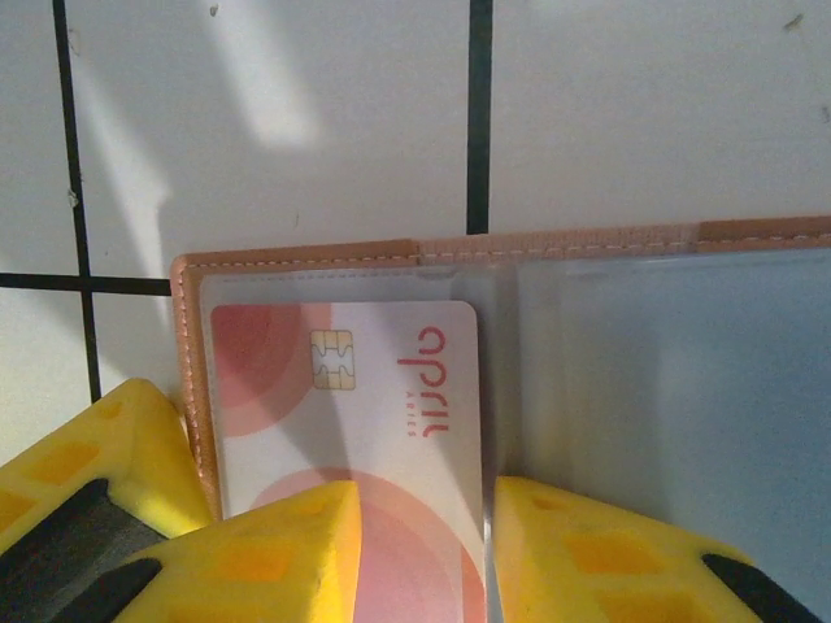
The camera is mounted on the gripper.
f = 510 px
The forward offset of the pink card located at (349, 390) from the gripper's fingertips along the gripper's axis is 1.2 cm.
The straight-line distance between the gripper tips and the card holder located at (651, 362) is 4.6 cm.
The vertical component of the pink card's offset from the gripper axis, in the wrist image, is 1.7 cm up.
